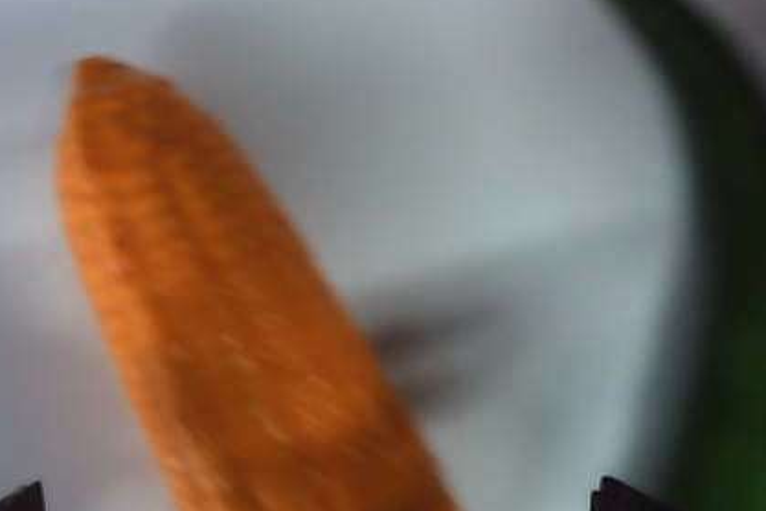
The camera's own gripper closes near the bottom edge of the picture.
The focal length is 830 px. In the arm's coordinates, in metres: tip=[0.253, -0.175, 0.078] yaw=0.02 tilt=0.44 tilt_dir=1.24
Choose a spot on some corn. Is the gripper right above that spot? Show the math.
Corn: pixel (272, 432)
Spot straight below the gripper: (280, 472)
Error right in the image ≈ -0.008 m
Error up in the image ≈ 0.012 m
Image right, in the arm's axes = (cos(yaw), sin(yaw)) = (cos(0.02), sin(0.02)) = (1.000, 0.020)
Image up, in the arm's axes = (-sin(yaw), cos(yaw)) = (-0.020, 1.000)
Move = error right * image right + error up * image up = -0.008 * (1.000, 0.020) + 0.012 * (-0.020, 1.000) = (-0.008, 0.012) m
Goal = tip + move = (0.253, -0.175) + (-0.008, 0.012) = (0.245, -0.163) m
Distance to move = sqrt((-0.008)^2 + 0.012^2) = 0.014 m
Lined up (within 0.02 m)? 0.014 < 0.02, so yes
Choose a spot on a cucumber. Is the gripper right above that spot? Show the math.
Cucumber: pixel (739, 304)
Spot straight below the gripper: (280, 472)
Error right in the image ≈ 0.103 m
Error up in the image ≈ 0.037 m
Image right, in the arm's axes = (cos(yaw), sin(yaw)) = (cos(0.02), sin(0.02)) = (1.000, 0.020)
Image up, in the arm's axes = (-sin(yaw), cos(yaw)) = (-0.020, 1.000)
Move = error right * image right + error up * image up = 0.103 * (1.000, 0.020) + 0.037 * (-0.020, 1.000) = (0.102, 0.039) m
Goal = tip + move = (0.253, -0.175) + (0.102, 0.039) = (0.355, -0.136) m
Distance to move = sqrt(0.102^2 + 0.039^2) = 0.109 m
Lined up (within 0.02 m)? 0.109 >= 0.02, so no
